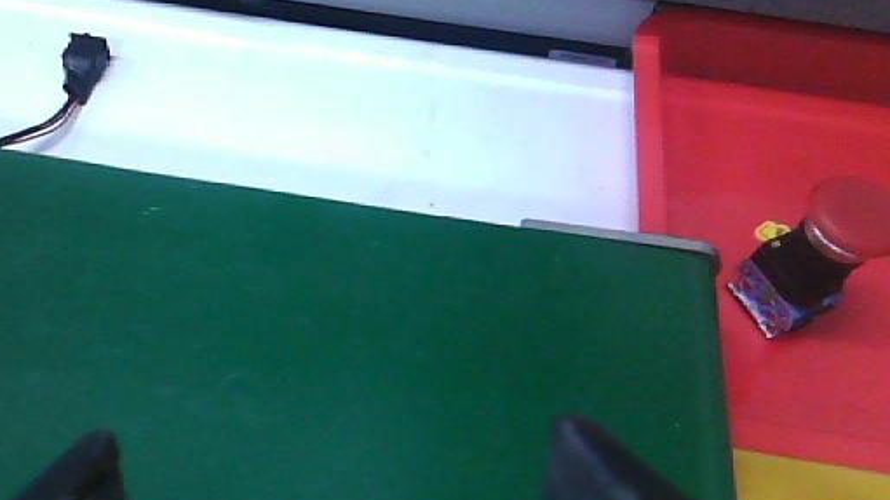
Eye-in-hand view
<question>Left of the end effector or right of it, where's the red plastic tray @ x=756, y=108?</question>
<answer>right</answer>
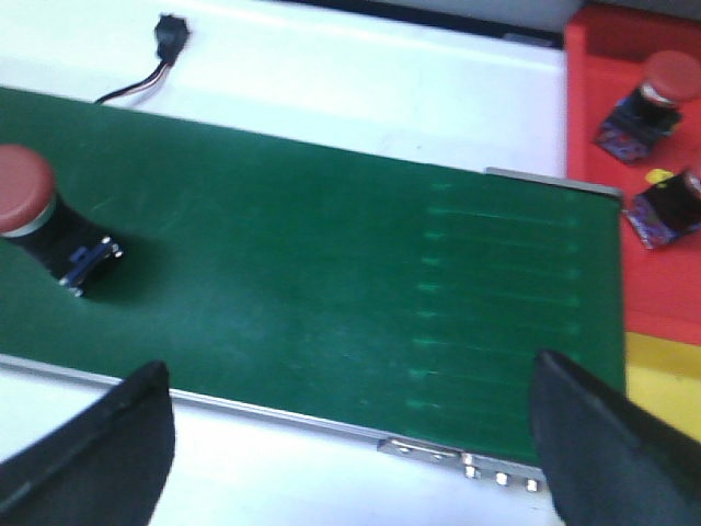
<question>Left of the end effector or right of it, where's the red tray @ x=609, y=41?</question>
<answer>right</answer>
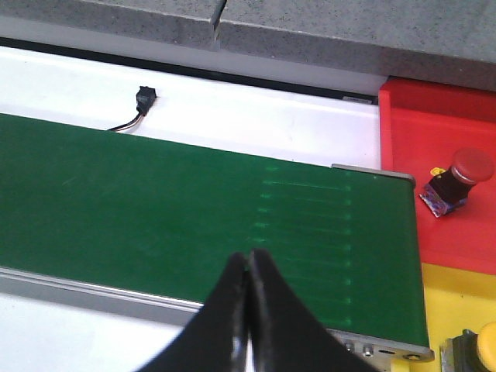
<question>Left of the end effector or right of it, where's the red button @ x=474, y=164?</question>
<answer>right</answer>
